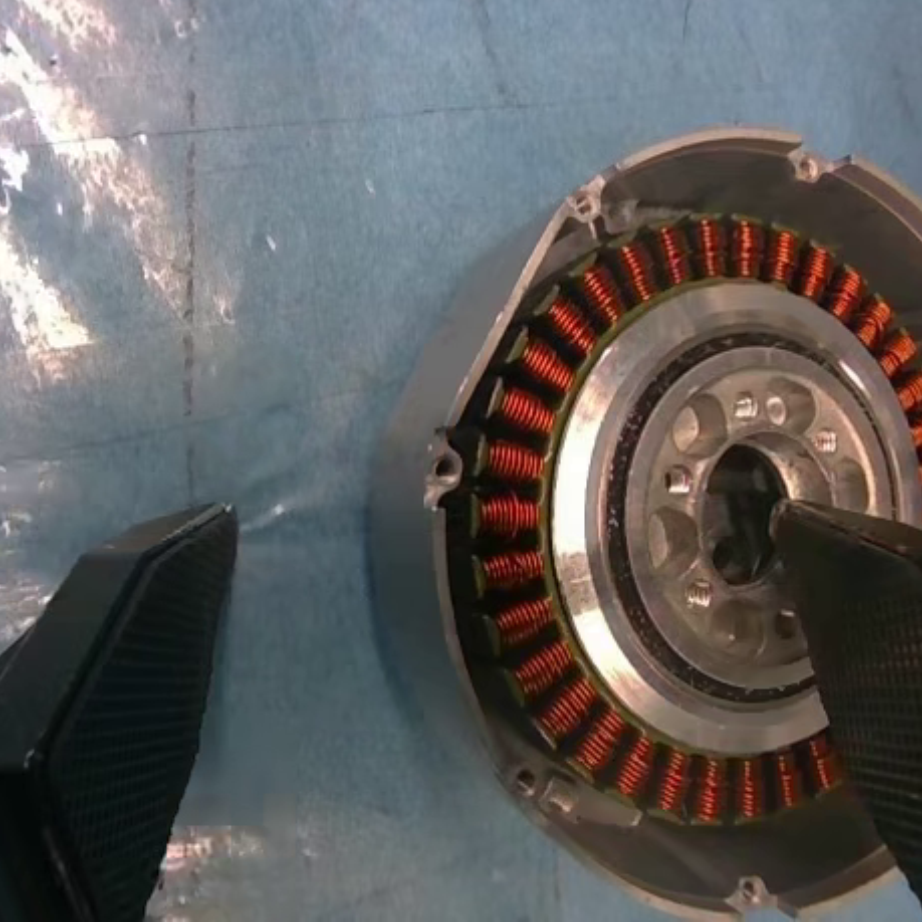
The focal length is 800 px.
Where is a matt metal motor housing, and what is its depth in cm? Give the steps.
Pixel: (738, 328)
Endpoints: (557, 839), (853, 161)
Size in the image = √((853 - 557)² + (839 - 161)²) = 740 px
Real size ≈ 10.2 cm
Distance = focal length × real size / size in the image = 800 × 10.2 / 740 = 11.0 cm
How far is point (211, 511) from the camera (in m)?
0.09
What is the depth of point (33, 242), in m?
0.10
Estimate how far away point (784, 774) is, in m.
0.11
